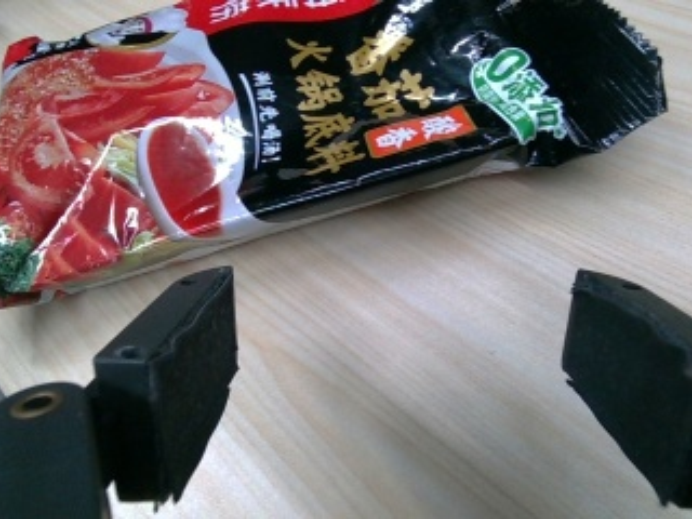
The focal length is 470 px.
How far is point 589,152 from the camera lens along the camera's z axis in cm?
13.4

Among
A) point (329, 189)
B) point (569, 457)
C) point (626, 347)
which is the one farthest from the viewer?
point (329, 189)

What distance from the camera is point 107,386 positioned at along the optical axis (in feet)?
0.210

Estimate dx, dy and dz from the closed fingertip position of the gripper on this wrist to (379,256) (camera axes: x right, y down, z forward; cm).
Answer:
(0.0, -0.8, 4.5)

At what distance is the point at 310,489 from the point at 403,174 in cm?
9.3

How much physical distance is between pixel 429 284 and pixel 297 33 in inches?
4.19

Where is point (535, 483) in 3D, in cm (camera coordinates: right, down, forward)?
(4.7, 5.6, 11.6)

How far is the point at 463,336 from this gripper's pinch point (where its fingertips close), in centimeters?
3.9

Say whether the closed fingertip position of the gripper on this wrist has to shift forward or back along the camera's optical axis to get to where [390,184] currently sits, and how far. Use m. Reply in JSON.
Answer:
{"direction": "forward", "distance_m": 0.031}

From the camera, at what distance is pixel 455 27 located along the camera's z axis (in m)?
0.164

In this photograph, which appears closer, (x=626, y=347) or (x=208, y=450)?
(x=626, y=347)

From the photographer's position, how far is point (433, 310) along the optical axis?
144 millimetres

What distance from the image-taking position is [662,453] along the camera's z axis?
6.8 centimetres

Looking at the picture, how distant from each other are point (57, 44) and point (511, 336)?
0.670 feet

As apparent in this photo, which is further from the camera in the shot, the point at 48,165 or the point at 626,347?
the point at 48,165

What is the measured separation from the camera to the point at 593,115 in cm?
13.5

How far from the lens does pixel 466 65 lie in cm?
15.5

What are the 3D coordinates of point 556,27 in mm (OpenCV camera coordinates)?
(68, -75, 149)

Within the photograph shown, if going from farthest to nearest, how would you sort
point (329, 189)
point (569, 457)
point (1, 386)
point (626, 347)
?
point (1, 386), point (329, 189), point (569, 457), point (626, 347)

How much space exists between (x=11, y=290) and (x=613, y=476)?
178 millimetres

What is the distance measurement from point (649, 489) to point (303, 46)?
0.172m

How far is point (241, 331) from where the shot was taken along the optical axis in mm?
155

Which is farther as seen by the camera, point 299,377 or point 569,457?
point 299,377

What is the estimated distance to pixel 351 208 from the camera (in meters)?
0.156

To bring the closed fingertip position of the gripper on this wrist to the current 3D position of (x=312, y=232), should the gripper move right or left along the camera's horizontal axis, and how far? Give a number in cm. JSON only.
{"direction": "left", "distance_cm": 2.3}

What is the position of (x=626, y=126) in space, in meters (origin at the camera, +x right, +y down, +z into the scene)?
(0.078, -0.037, 0.129)
